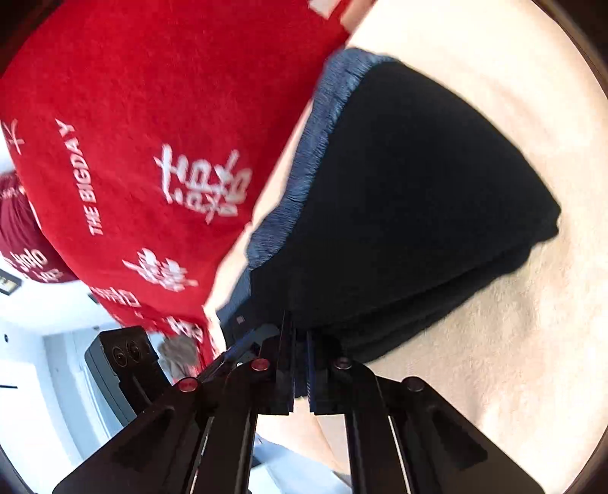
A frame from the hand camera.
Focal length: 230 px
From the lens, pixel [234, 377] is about 6.9 cm away.
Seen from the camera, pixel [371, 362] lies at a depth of 15.8 cm.
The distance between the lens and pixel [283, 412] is 6.5 cm.
